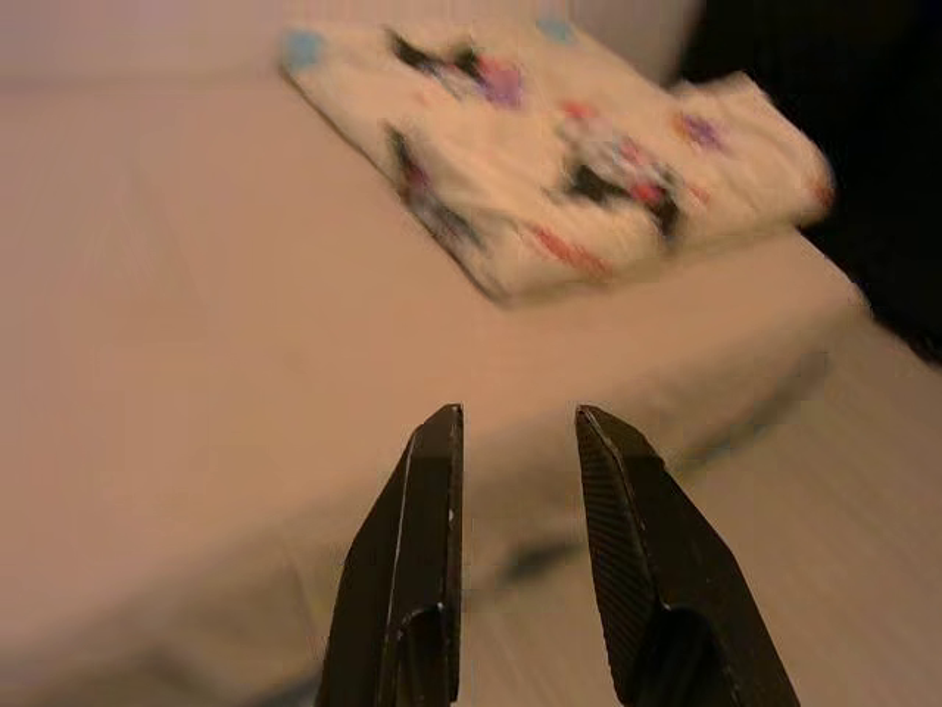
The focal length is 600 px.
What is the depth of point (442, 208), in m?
0.75
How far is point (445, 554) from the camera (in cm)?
7.3
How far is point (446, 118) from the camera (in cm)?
77.6
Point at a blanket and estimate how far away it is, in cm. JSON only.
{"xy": [561, 164], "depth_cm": 81.7}
